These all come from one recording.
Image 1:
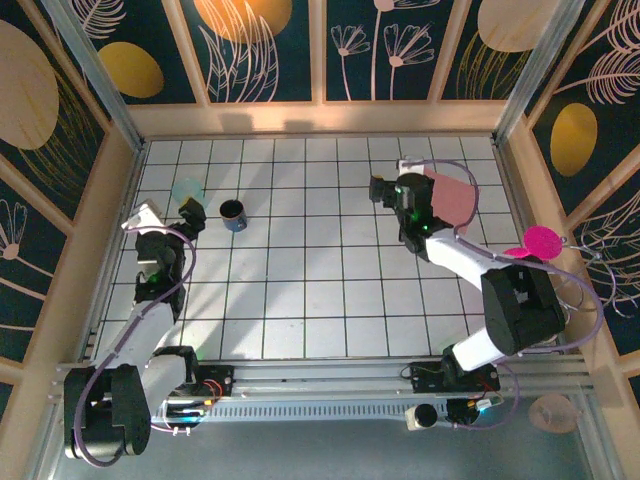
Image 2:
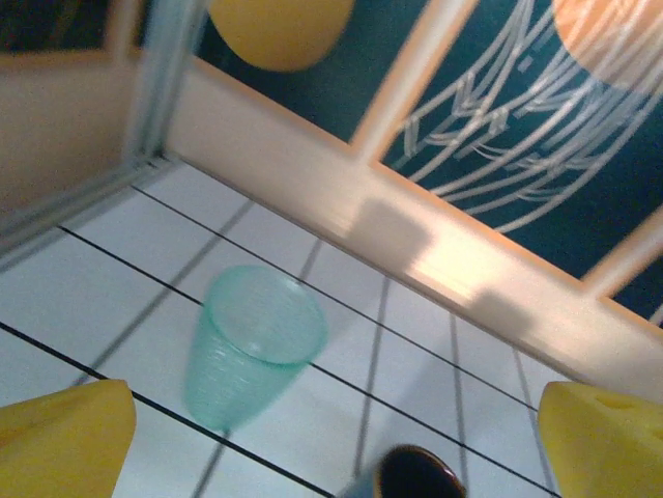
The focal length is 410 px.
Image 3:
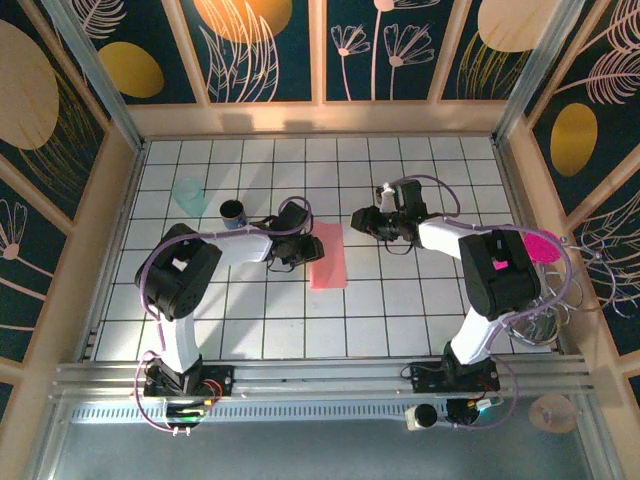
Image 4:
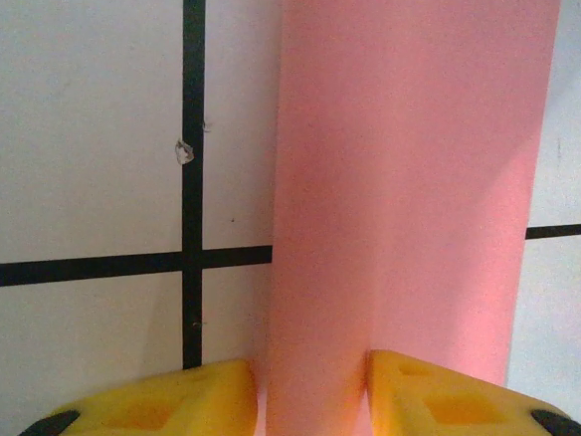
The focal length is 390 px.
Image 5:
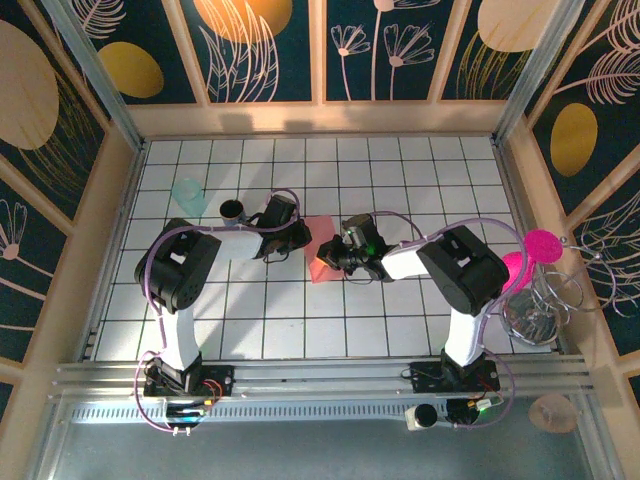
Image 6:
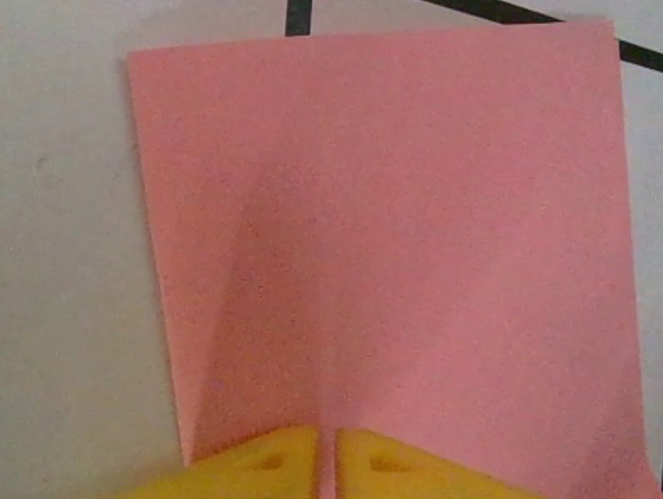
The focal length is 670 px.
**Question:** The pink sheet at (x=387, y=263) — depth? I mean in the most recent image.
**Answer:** ~10.1 cm

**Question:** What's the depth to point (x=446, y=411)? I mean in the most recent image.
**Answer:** ~11.0 cm

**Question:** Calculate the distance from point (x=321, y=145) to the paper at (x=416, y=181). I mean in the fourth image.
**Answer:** ~2.6 cm

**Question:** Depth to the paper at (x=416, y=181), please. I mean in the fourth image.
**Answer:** ~8.6 cm

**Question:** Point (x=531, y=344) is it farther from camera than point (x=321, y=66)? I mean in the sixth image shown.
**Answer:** yes

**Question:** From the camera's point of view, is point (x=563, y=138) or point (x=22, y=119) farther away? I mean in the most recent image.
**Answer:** point (x=563, y=138)

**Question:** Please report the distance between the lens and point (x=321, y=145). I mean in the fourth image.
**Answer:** ~7.3 cm

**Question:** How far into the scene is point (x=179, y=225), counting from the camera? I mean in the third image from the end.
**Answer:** ~6.7 cm

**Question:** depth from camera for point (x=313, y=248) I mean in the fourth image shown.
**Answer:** ~7.6 cm

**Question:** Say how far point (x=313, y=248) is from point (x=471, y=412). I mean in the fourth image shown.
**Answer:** ~4.2 cm

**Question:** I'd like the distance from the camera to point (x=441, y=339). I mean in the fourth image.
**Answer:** ~10.1 cm

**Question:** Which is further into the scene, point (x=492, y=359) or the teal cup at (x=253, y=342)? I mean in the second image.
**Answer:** point (x=492, y=359)

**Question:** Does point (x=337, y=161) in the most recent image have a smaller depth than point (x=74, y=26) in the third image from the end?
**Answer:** no

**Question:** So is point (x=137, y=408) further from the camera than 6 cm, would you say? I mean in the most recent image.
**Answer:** yes

